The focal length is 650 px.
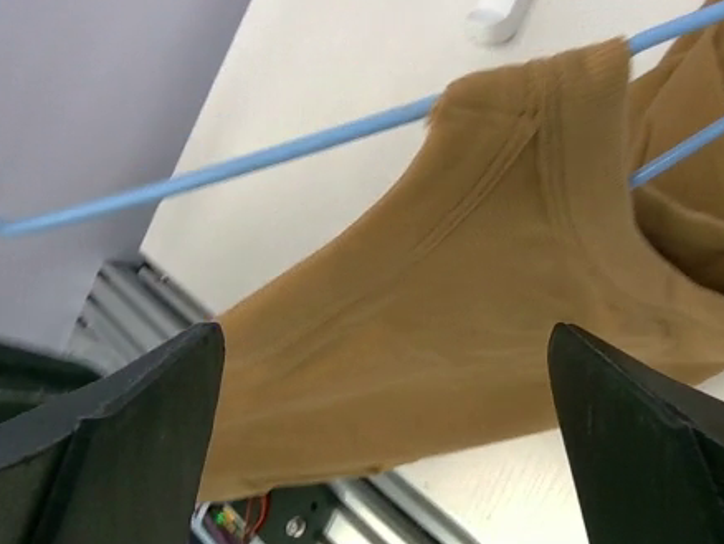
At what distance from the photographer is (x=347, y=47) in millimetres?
569

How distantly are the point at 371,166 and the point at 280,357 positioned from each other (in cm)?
34.0

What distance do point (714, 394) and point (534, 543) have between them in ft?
0.459

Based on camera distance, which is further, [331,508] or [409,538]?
[331,508]

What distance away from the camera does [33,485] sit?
73 mm

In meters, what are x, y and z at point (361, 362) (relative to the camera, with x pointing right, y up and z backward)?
(0.000, -0.031, -0.223)

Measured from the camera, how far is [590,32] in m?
0.430

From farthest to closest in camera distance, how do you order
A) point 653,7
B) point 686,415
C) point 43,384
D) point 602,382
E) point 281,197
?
point 281,197, point 653,7, point 43,384, point 602,382, point 686,415

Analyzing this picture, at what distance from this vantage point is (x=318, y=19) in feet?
1.971

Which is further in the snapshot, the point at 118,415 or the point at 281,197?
the point at 281,197

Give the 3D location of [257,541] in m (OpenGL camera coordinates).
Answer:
(-0.084, -0.216, -0.527)

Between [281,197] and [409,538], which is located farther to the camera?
[281,197]

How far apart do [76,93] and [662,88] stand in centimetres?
53.1

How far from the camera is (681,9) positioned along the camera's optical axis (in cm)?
39.4

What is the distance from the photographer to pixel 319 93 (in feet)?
1.906

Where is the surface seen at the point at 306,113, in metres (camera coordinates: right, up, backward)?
(-0.050, 0.144, -0.587)

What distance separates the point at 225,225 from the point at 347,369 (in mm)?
427

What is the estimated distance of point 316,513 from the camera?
0.489 metres

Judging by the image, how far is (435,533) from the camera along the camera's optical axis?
0.439 m

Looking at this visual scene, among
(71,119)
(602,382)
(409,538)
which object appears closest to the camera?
(602,382)

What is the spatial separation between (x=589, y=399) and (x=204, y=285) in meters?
0.547

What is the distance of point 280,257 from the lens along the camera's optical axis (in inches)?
22.55

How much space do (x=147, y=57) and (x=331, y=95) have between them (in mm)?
226
